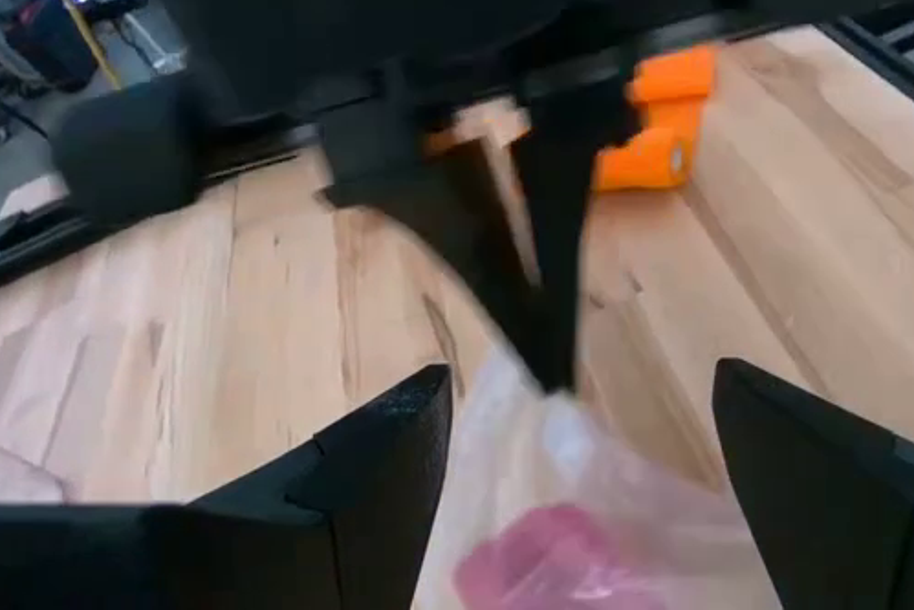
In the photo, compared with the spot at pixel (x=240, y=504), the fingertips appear higher.
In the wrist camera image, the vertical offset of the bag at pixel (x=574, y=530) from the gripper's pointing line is 5 inches down.
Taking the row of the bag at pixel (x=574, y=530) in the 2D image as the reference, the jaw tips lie above it.
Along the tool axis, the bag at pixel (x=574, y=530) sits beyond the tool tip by 4 inches.
